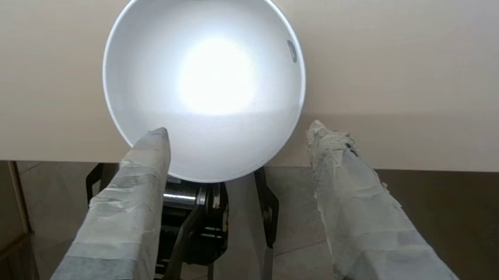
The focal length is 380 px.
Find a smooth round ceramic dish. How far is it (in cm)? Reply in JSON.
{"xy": [203, 72], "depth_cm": 25.4}
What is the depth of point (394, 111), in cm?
25.2
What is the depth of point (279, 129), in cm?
21.9
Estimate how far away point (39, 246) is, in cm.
173.5
